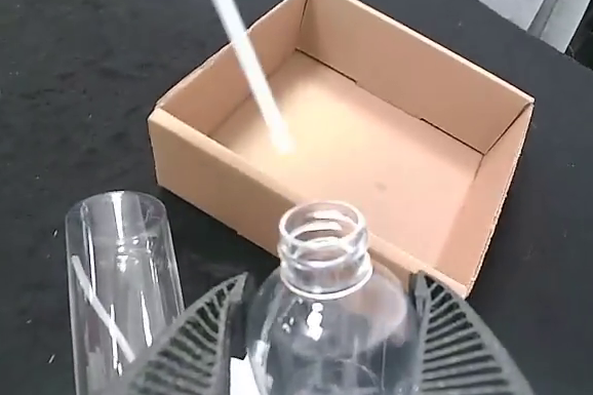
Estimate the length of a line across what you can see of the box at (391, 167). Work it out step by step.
Physical size ≈ 16.1 cm
Edge pixels: (202, 64), (494, 224)
Apparent size = √((494 − 202)² + (224 − 64)²) = 333 px
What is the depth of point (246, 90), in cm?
28.6
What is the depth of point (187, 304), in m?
0.22
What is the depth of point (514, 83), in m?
0.36
